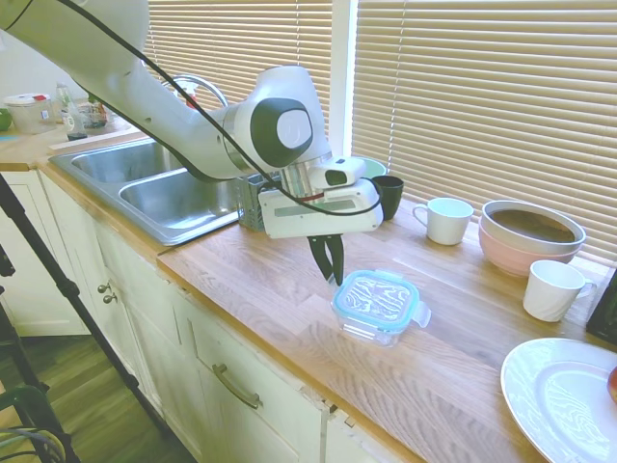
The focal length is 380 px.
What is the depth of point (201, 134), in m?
0.50
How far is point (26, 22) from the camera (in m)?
0.28
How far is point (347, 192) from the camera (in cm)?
54.9
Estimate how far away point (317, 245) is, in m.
0.63
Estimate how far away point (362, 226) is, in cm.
57.0
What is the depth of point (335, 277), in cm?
64.0
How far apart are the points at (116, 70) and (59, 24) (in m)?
0.06
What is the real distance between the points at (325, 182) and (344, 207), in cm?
5.1
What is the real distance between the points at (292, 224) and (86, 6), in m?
0.40
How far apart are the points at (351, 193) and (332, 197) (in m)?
0.03
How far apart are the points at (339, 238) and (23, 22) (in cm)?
46.0
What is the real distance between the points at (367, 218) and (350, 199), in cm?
3.8
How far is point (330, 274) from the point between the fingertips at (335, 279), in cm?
1.9
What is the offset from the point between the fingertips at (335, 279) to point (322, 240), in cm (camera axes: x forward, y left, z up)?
-2.9, 2.4, 6.7
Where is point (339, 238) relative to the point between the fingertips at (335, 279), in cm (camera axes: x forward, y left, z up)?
-3.3, -0.4, 7.0
